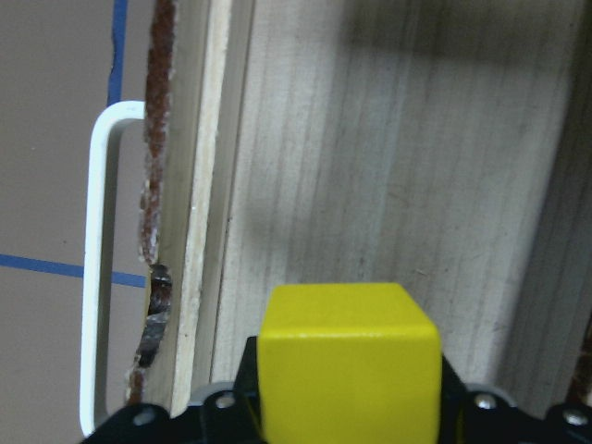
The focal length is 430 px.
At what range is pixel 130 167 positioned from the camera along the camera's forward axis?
1.106ft

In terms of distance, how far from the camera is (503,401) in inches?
4.14

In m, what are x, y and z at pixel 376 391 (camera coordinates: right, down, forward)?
(0.020, 0.047, 0.118)

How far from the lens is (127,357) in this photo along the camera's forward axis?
372 mm

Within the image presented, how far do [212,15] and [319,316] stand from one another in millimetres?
116

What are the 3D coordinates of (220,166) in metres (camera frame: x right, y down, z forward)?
(-0.036, -0.024, 0.188)

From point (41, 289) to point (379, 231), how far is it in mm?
298

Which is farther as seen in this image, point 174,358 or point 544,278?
point 544,278

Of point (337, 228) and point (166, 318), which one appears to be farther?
point (337, 228)

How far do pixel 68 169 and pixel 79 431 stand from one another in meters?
0.235

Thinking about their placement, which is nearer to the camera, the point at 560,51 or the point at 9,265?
the point at 560,51

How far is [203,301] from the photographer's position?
19.4cm

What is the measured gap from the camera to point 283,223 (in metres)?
0.218

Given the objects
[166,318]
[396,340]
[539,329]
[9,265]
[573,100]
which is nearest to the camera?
[396,340]

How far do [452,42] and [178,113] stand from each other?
12.9 cm

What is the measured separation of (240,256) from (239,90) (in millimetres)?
82

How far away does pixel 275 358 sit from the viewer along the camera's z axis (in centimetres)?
11.8

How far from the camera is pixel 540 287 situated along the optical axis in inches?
8.56

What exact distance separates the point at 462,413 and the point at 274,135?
0.481ft

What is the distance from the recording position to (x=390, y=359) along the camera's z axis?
0.117 metres

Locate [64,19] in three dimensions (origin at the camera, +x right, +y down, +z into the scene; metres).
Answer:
(-0.175, -0.147, 0.314)

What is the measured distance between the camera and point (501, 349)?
0.225 meters

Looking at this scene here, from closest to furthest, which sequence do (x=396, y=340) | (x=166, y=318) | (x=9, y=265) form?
(x=396, y=340), (x=166, y=318), (x=9, y=265)
